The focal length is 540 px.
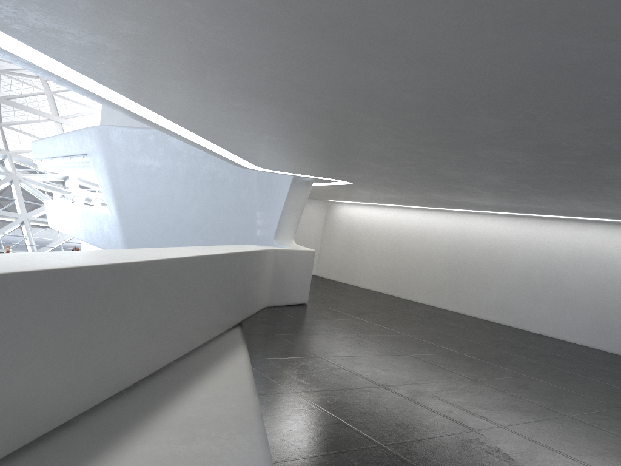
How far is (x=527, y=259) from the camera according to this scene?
18414mm

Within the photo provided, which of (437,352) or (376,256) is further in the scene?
(376,256)

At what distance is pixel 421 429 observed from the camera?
7.01 meters

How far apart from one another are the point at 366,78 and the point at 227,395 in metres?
4.79

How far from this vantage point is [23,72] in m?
47.9

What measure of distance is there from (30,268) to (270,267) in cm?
1023

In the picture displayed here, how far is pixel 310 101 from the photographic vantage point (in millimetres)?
6250

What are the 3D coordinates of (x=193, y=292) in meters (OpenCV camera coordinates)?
(-1.96, 0.99, 9.03)

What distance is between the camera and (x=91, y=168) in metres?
28.1

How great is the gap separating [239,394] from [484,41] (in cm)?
575

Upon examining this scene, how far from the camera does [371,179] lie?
14159mm

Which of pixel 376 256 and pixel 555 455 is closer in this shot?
pixel 555 455

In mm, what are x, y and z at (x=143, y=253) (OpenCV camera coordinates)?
(-2444, 306, 7866)

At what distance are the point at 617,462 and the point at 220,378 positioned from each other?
5.52 m

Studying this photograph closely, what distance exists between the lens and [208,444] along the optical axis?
19.3ft

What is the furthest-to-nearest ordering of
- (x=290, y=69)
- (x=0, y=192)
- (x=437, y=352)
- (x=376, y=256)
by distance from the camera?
1. (x=0, y=192)
2. (x=376, y=256)
3. (x=437, y=352)
4. (x=290, y=69)

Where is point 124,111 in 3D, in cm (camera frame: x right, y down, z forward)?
(-288, -187, 832)

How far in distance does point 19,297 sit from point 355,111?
13.4 feet

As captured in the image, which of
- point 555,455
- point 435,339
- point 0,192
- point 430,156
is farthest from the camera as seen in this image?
point 0,192

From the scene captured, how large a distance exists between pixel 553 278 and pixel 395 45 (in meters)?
15.6

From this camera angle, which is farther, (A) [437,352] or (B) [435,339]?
(B) [435,339]

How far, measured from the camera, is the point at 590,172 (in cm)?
876

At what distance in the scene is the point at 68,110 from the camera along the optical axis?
168 ft
